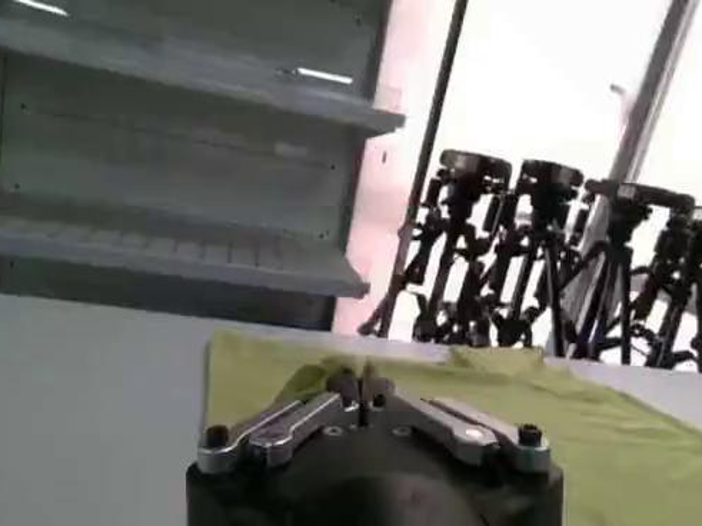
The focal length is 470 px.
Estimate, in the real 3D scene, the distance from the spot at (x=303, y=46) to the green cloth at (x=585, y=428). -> 1.13 meters
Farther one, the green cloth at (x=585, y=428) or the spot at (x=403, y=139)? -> the spot at (x=403, y=139)
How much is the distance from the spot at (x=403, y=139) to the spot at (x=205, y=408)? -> 1.22 meters
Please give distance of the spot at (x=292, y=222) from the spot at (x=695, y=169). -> 1.63 meters
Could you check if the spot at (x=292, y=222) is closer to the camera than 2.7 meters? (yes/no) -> yes
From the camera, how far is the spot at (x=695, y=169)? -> 1.90 meters
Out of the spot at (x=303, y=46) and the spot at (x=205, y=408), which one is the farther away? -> the spot at (x=303, y=46)
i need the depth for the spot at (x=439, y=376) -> 0.52 meters
